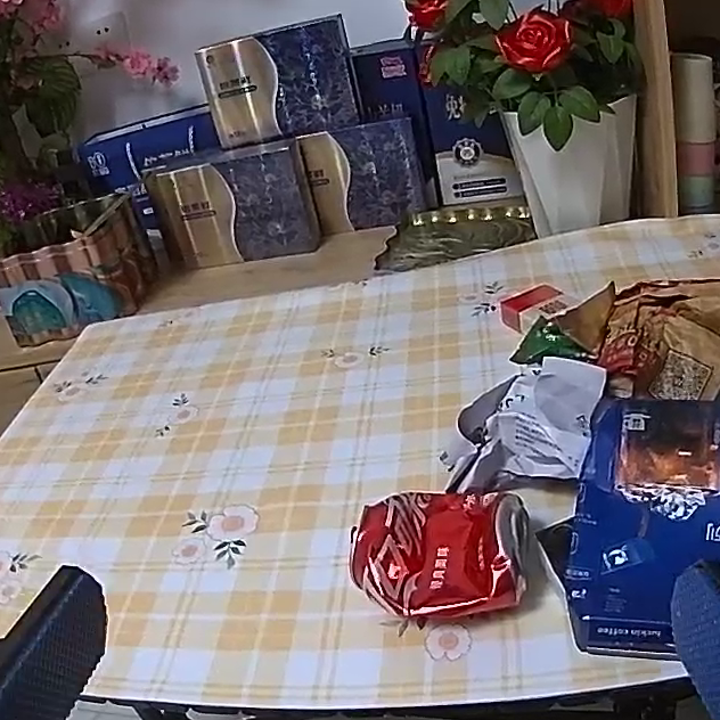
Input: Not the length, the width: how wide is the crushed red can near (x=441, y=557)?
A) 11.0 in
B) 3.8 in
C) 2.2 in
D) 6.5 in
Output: B) 3.8 in
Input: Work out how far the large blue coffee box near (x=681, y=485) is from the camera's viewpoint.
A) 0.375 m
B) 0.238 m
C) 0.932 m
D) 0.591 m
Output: A) 0.375 m
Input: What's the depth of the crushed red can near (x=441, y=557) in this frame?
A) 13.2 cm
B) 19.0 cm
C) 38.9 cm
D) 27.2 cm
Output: C) 38.9 cm
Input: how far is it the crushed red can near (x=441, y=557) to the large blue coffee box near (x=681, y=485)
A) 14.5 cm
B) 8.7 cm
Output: A) 14.5 cm
